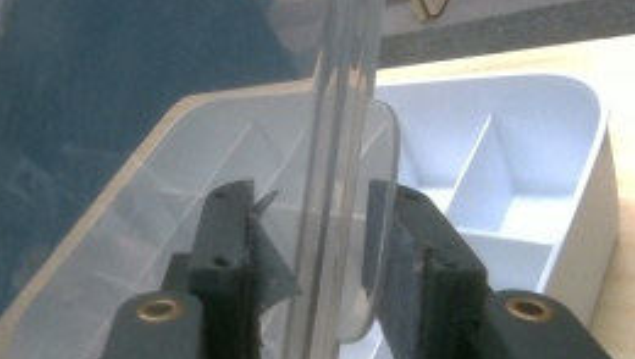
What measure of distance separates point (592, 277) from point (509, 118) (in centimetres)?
8.8

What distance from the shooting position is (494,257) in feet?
0.808

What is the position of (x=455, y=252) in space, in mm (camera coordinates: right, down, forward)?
(20, 11, 79)

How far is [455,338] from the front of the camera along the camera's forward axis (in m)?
0.076

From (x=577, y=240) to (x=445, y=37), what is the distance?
4.977 feet

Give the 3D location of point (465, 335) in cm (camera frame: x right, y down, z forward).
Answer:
(2.0, 2.1, 7.3)

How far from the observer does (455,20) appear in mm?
1674

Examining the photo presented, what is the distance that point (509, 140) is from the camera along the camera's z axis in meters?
0.295

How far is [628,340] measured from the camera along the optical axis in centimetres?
24.0

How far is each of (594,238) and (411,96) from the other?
123 mm

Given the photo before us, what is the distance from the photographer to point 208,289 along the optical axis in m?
0.073

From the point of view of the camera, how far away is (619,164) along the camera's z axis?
0.302 meters

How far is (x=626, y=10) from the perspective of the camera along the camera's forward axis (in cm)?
135.1

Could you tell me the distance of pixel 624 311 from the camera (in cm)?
24.9

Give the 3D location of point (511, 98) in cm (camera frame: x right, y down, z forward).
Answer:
(9.6, -4.0, 27.6)

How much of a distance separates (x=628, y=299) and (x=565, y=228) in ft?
0.272
